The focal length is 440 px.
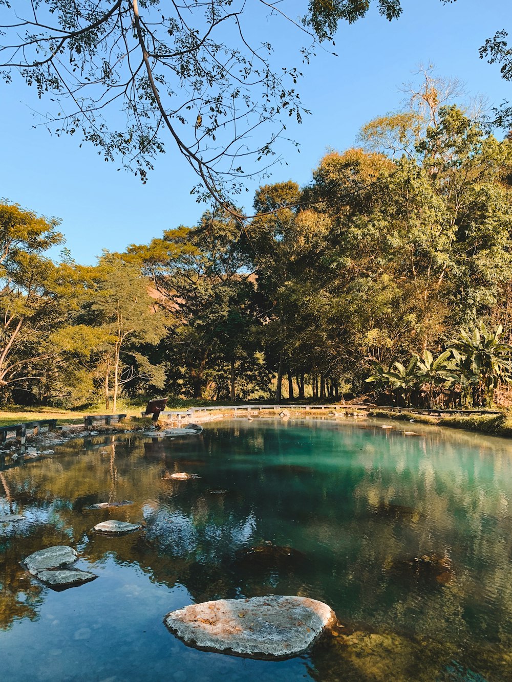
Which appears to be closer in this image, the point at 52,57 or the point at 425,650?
the point at 425,650

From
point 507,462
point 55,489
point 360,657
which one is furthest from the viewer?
point 507,462

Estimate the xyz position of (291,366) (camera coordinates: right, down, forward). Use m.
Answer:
(2.41, 1.73, 30.19)

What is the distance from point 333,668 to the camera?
3.13m

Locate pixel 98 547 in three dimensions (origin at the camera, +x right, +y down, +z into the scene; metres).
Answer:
(-1.93, 2.52, 5.37)

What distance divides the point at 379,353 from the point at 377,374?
2101 millimetres

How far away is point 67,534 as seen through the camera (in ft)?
18.8

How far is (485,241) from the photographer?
20531 mm

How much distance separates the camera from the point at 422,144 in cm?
2091

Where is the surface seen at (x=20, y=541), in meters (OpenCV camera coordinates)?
(-2.95, 2.52, 5.50)

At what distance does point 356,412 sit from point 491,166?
1340 centimetres

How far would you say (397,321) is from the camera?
2234 cm

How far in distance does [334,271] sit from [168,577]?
2017 centimetres

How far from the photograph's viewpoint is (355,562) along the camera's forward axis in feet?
16.4

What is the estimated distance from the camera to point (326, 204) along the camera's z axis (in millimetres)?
23953

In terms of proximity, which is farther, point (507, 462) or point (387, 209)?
point (387, 209)

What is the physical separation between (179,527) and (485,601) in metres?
3.79

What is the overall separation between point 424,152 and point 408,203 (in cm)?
267

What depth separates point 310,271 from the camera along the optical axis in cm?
2630

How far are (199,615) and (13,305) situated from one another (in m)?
15.8

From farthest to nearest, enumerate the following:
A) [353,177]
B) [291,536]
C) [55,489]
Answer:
[353,177] > [55,489] > [291,536]

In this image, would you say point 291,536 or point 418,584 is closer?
point 418,584

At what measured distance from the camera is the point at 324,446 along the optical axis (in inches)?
523
